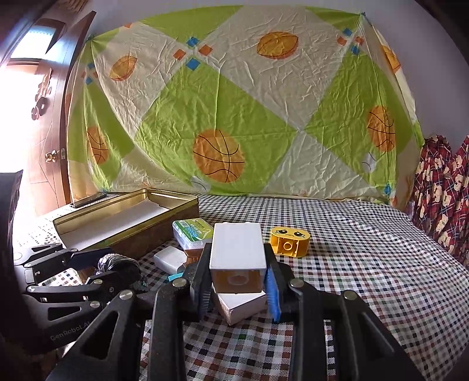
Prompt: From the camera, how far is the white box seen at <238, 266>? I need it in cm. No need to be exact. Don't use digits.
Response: Nine centimetres

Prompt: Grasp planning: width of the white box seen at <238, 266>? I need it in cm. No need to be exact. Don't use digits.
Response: Three centimetres

